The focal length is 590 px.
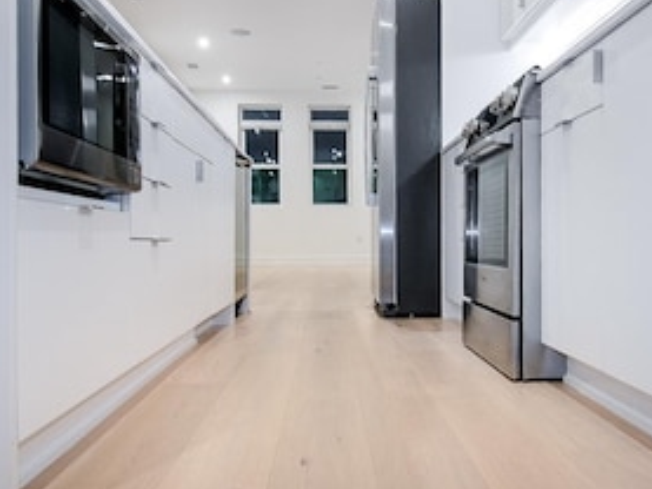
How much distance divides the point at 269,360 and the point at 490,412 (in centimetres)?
100

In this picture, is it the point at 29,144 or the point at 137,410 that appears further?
the point at 137,410

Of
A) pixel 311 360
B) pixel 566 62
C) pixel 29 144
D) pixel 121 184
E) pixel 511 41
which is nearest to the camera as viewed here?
pixel 29 144

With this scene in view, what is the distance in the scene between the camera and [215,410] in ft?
5.54

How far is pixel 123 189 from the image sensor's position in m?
1.45

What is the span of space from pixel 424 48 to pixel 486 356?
6.81ft

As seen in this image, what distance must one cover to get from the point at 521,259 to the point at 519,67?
1935 millimetres

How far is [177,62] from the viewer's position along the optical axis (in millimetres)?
8509

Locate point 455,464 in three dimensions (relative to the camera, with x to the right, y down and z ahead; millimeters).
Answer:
(279, 465, 1232)

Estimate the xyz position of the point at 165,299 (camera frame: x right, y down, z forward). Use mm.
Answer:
(-504, 177, 1950)

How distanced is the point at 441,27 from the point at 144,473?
3051 mm

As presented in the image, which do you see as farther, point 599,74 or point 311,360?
point 311,360

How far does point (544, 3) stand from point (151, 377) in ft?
7.81

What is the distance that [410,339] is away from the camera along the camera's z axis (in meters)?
2.81

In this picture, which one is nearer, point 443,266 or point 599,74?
point 599,74

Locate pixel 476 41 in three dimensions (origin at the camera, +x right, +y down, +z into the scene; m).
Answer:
(0.90, -1.20, 3.41)

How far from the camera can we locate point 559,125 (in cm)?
172

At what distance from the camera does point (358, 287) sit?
5.60 metres

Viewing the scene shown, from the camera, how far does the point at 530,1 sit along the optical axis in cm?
286

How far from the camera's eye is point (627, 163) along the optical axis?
1.35 metres

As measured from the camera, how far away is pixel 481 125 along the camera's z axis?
2.34 m

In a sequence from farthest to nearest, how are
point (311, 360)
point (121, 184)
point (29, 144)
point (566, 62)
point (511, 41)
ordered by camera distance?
point (511, 41) → point (311, 360) → point (566, 62) → point (121, 184) → point (29, 144)

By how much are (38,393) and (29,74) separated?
0.56 meters
